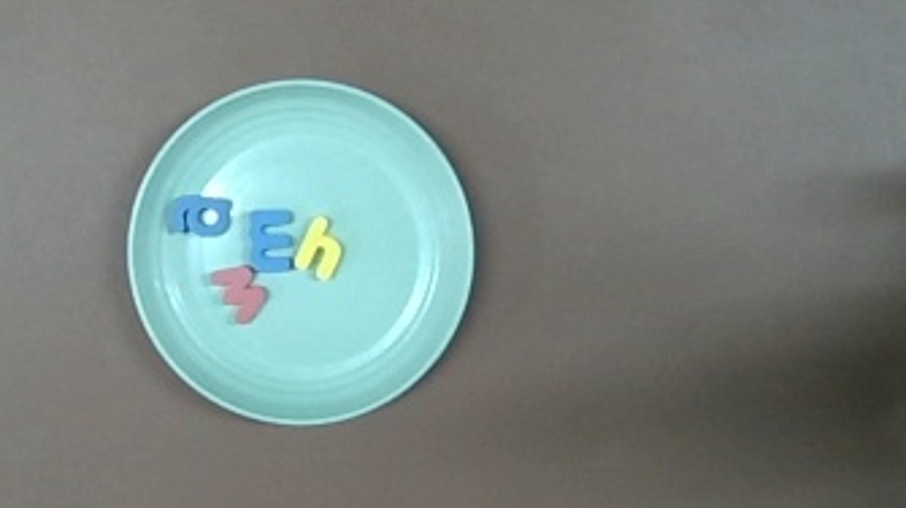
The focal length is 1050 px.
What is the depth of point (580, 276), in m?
0.636
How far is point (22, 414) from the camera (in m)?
0.643
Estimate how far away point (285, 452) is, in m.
0.646
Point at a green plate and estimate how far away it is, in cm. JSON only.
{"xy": [339, 344], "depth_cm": 62.9}
